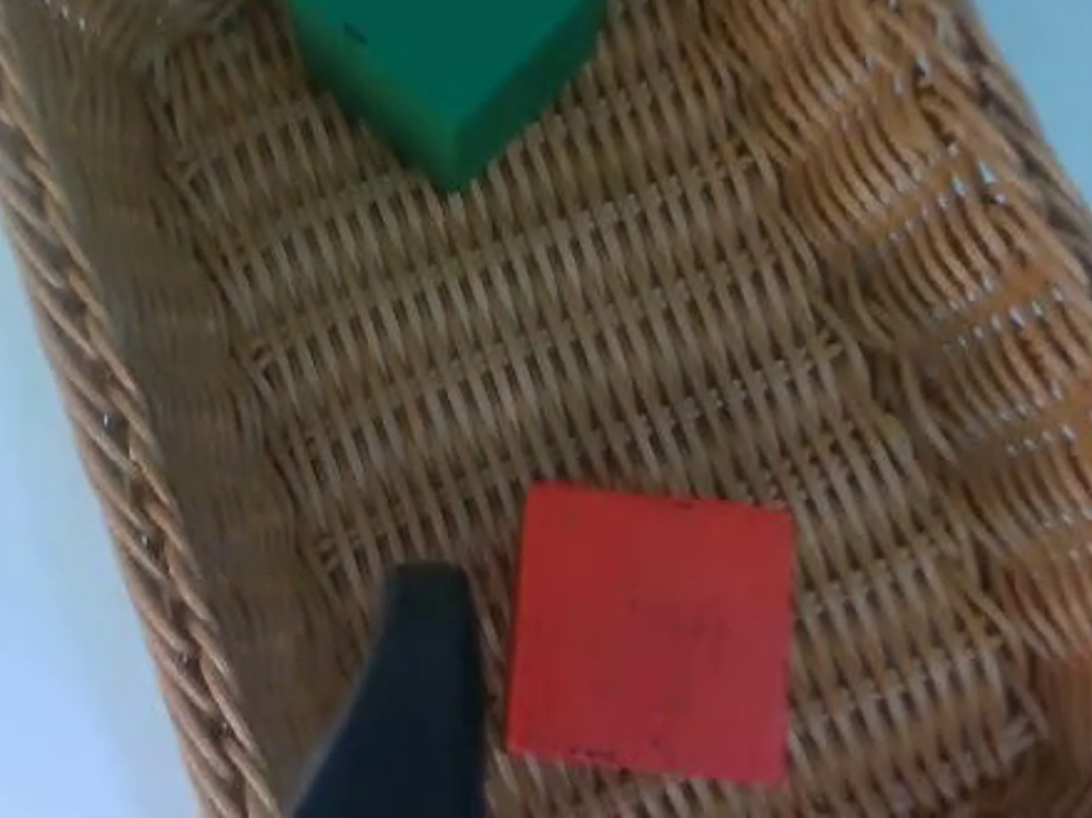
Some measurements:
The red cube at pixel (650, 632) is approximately 50 mm in width.
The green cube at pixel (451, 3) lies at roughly 317 mm from the camera.
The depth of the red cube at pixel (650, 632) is 280 mm.
